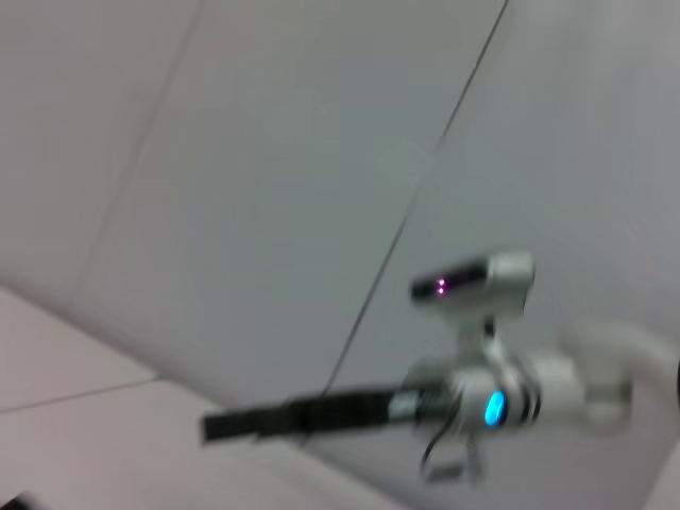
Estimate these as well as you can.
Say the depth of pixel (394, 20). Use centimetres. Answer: 82.3 centimetres
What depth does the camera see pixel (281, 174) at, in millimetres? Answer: 844 millimetres
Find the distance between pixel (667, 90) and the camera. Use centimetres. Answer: 77.6 centimetres
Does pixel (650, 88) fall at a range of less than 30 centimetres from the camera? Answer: no
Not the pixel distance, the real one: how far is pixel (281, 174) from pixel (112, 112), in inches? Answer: 9.8 inches
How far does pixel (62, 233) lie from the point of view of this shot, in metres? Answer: 0.896 metres
